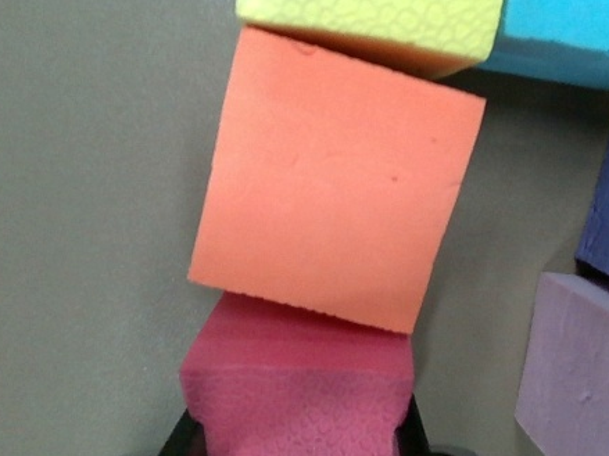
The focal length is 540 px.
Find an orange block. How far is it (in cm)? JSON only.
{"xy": [336, 190], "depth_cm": 12.8}
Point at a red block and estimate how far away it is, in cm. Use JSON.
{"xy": [294, 441], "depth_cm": 13.0}
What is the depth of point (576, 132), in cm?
19.2
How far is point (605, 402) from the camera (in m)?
0.154
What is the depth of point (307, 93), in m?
0.123
